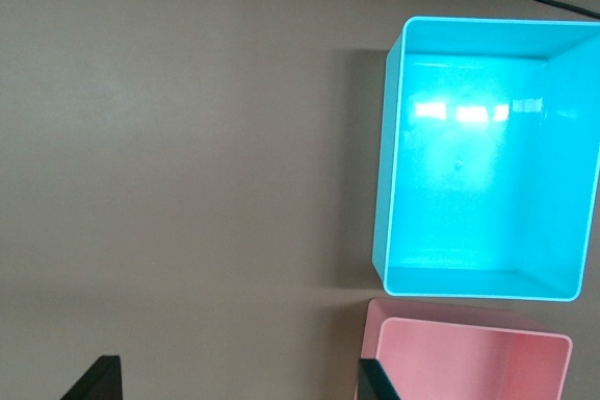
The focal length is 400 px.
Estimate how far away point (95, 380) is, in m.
0.130
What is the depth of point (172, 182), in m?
0.565
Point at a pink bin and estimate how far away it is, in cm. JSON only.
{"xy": [486, 367], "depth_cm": 59.5}
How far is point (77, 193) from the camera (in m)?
0.569
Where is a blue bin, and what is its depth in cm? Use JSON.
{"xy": [490, 140], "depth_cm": 55.3}
